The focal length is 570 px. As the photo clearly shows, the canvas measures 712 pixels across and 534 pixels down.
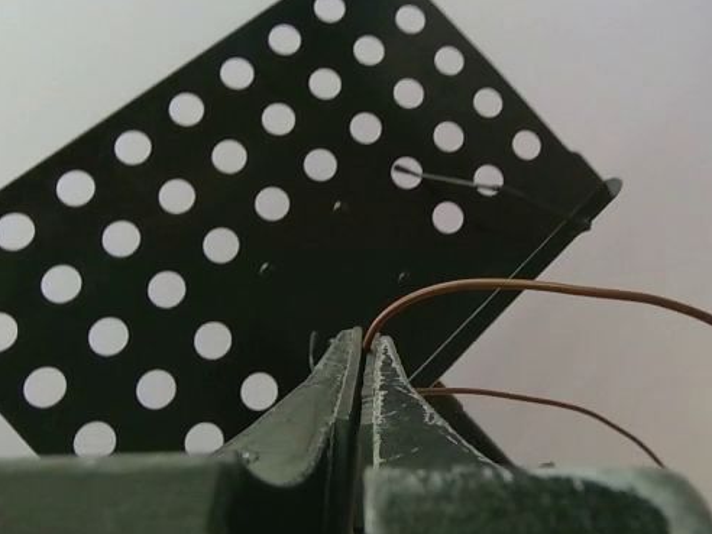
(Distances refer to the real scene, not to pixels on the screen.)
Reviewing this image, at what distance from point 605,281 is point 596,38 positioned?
28.7 centimetres

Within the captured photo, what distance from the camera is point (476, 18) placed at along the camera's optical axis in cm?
63.0

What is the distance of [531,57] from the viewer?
24.97 inches

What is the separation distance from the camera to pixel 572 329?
0.630 metres

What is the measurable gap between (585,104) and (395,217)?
0.380 meters

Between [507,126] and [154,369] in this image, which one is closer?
[154,369]

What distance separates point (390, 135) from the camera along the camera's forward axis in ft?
1.311

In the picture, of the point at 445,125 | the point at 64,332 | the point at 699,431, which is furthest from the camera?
the point at 699,431

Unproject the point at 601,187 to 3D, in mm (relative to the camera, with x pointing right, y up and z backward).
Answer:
(183, 59, -406)

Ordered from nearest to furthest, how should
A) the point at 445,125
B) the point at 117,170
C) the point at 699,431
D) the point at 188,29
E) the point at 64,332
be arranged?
1. the point at 64,332
2. the point at 117,170
3. the point at 445,125
4. the point at 188,29
5. the point at 699,431

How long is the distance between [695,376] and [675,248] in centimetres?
15.3

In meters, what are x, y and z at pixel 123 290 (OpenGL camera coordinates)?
(-0.142, -0.014, -0.357)

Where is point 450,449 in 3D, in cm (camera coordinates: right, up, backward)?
(1.3, -2.5, -7.6)

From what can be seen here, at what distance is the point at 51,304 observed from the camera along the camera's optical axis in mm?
350

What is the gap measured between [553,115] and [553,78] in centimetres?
4.3

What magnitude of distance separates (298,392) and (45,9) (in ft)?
2.095

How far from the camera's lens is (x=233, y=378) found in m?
0.355

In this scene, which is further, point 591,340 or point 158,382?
point 591,340

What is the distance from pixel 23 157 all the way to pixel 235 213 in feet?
1.109

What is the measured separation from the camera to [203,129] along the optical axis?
383 millimetres

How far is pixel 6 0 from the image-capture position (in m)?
0.585

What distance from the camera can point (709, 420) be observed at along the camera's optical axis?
0.631 meters

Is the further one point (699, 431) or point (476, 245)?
point (699, 431)
